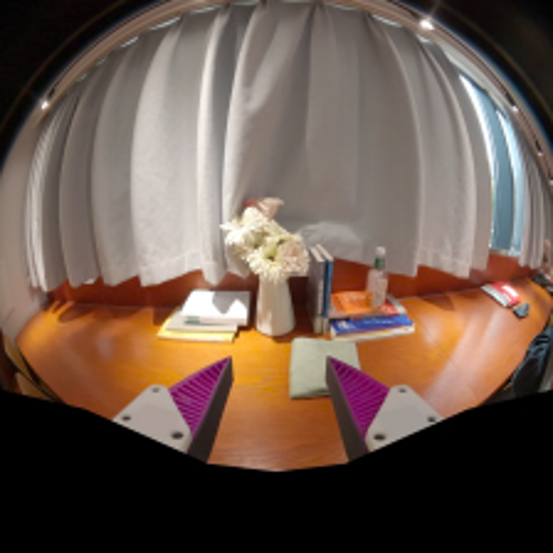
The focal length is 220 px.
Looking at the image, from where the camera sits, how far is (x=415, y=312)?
69.7 cm

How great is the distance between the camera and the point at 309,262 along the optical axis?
2.186 ft

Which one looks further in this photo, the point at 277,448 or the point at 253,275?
the point at 253,275

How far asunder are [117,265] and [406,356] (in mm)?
1007

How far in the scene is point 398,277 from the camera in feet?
2.557

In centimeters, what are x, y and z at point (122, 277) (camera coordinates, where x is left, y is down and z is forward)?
(58.6, 0.7, 66.3)

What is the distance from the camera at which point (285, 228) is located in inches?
27.38

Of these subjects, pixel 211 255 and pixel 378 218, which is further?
pixel 378 218

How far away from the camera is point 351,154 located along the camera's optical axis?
0.604 meters

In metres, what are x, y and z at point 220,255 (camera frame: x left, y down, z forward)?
(0.162, -0.059, 0.611)

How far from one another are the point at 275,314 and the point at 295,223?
0.997ft

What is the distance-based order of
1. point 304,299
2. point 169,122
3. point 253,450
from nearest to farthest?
point 253,450
point 169,122
point 304,299

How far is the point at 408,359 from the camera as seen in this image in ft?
1.614

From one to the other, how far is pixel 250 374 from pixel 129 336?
1.604 ft

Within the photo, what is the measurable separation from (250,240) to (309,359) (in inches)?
13.14

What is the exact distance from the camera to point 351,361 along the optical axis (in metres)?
0.510

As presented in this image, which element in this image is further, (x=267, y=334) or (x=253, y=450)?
(x=267, y=334)

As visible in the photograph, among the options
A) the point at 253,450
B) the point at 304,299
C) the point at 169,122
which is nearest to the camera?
the point at 253,450

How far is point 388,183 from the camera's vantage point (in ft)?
1.909

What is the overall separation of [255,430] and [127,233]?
750 millimetres

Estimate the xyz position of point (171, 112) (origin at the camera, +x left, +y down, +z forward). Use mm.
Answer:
(348, -539, 484)

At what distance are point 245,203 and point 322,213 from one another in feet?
0.894

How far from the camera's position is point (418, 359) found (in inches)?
19.04
